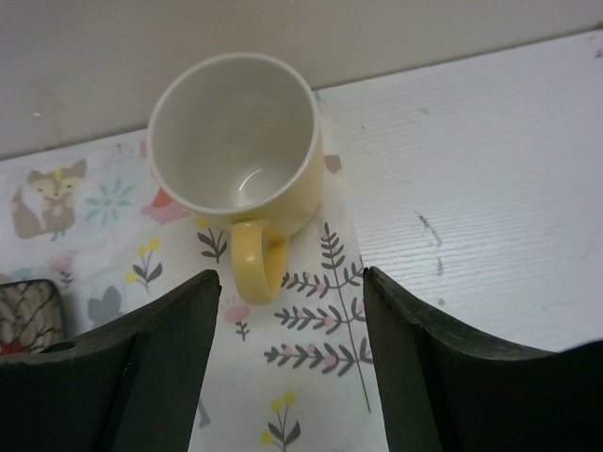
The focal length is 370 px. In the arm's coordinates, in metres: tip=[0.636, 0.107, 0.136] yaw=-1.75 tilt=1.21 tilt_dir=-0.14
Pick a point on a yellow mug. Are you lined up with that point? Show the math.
Yellow mug: pixel (236, 146)
Spot straight below the gripper: (314, 307)
Offset right in the image ≈ -0.042 m
Offset up in the image ≈ 0.094 m
Image right, in the arm's axes = (cos(yaw), sin(yaw)) = (cos(-1.75), sin(-1.75)) = (-0.178, -0.984)
Image up, in the arm's axes = (-sin(yaw), cos(yaw)) = (0.984, -0.178)
Move = offset right × image right + offset up × image up = -0.042 × (-0.178, -0.984) + 0.094 × (0.984, -0.178) = (0.100, 0.025) m
New position = tip + move = (0.636, 0.107) + (0.100, 0.025) = (0.736, 0.132) m
Length of the move = √(0.100² + 0.025²) = 0.103 m
Lined up (within 0.02 m)? 0.103 ≥ 0.02, so no
